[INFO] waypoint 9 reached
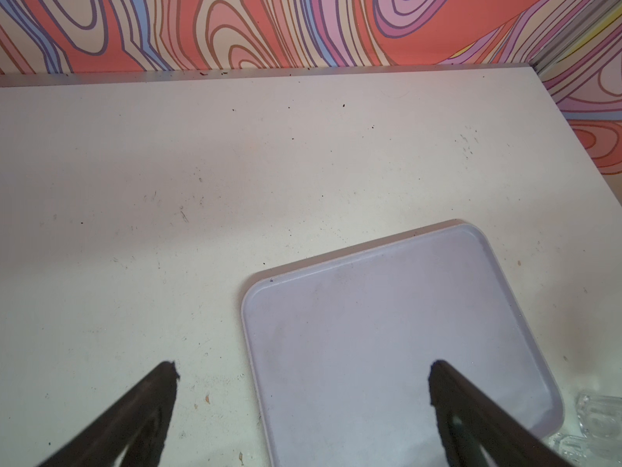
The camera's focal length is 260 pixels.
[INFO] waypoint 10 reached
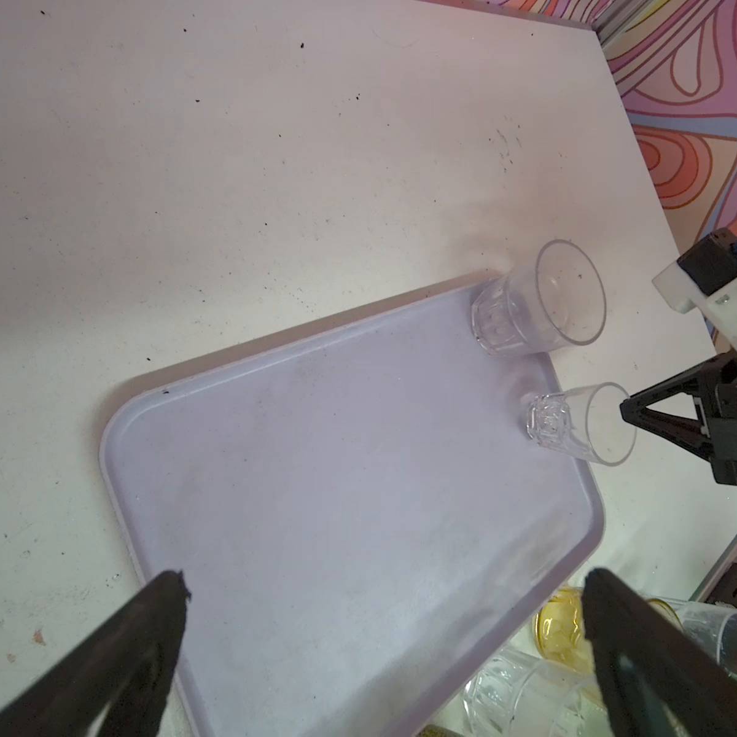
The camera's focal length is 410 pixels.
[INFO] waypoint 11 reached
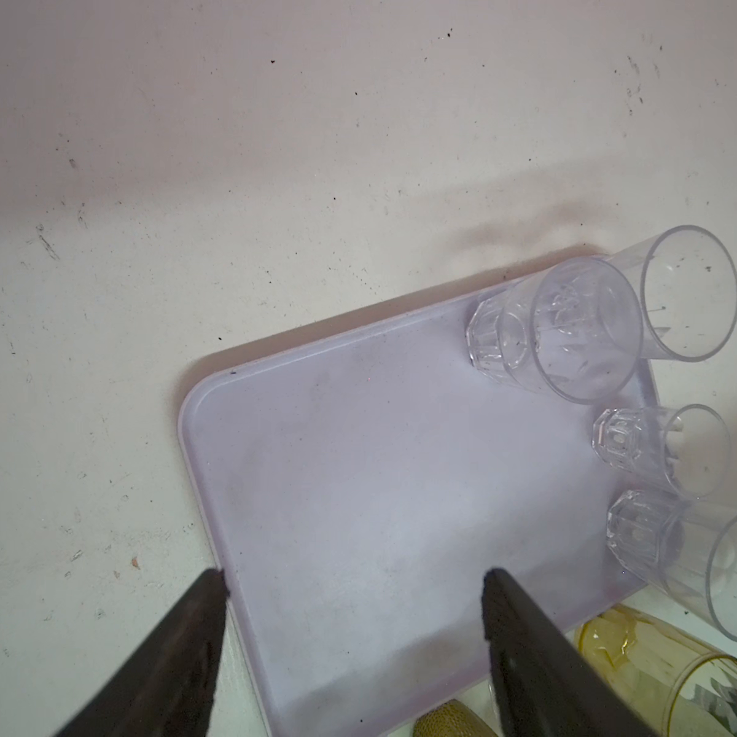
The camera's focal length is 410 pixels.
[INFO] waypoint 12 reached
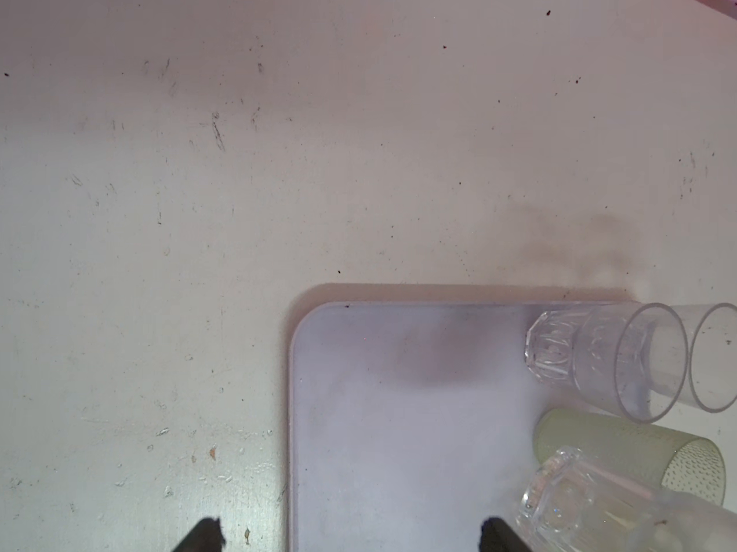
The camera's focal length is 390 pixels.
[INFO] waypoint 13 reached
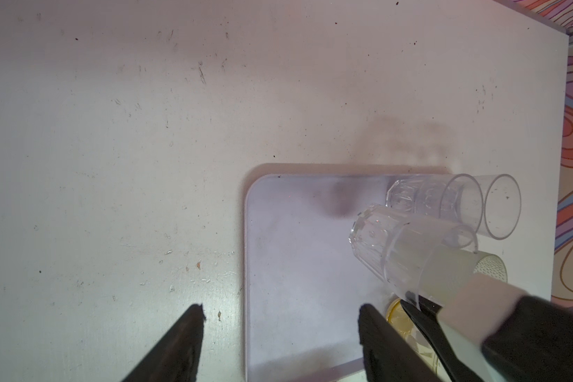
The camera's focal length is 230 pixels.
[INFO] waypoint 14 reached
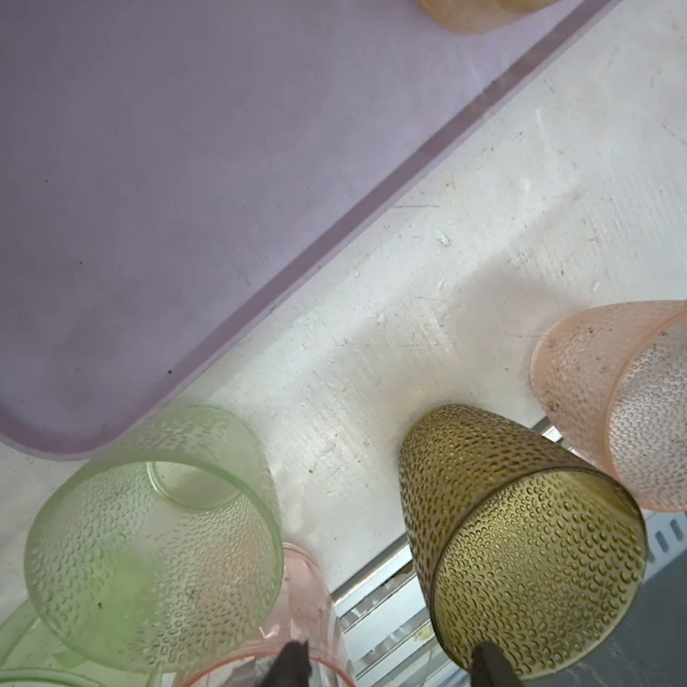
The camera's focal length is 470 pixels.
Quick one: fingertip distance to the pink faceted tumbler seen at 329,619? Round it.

11cm

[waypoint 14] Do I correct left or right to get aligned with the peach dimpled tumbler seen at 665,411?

right

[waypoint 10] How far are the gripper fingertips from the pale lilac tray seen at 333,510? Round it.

21cm

